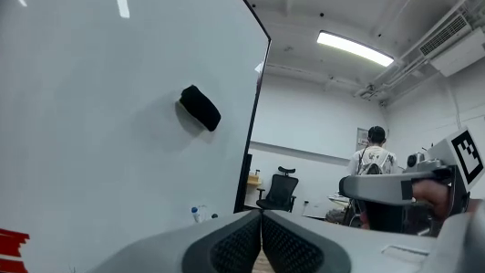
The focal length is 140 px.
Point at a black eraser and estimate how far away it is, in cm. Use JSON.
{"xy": [200, 108], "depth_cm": 28.8}
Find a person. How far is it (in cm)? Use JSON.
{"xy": [375, 157], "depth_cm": 107.3}
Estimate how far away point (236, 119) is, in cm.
45.9
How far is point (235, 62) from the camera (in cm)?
41.4
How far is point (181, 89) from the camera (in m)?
0.276
